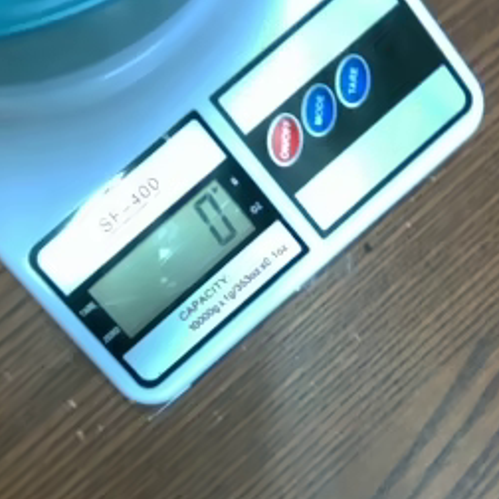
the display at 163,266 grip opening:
2.0cm
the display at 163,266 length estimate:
5.1cm
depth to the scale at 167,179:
19.4cm
